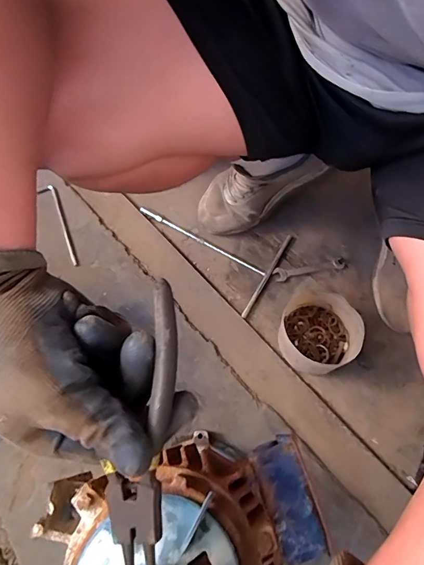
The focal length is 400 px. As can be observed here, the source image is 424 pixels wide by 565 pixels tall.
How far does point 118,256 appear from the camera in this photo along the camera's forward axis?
75.9cm

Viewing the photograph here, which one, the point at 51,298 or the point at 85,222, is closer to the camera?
the point at 51,298

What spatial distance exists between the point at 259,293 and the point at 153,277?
197 mm

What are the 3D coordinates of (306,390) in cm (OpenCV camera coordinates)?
(15.6, 17.6, 66.7)

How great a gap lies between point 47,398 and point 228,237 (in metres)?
0.594

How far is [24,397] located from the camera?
206 mm

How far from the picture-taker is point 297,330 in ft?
2.260

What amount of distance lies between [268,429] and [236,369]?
0.343 feet

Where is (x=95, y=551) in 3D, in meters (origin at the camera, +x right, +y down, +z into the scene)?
(-0.076, 0.176, 0.279)

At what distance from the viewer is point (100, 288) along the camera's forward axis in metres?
0.736

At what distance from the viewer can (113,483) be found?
23.2cm

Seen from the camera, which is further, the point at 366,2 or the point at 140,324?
the point at 140,324

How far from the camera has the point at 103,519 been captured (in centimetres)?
29.3

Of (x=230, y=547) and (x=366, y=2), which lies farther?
(x=230, y=547)

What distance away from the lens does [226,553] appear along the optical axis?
0.914ft

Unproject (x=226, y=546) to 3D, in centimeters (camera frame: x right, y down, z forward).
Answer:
(1.0, 17.6, 28.1)

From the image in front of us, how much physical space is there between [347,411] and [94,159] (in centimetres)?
54.6

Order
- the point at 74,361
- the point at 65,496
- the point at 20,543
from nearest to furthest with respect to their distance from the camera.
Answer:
1. the point at 74,361
2. the point at 65,496
3. the point at 20,543

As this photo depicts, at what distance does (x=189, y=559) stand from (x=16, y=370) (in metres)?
0.172

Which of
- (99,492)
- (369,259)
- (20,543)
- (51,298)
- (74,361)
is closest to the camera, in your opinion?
(74,361)

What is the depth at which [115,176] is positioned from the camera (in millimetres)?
409

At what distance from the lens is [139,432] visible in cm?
21.8

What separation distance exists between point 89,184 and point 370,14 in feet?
0.966
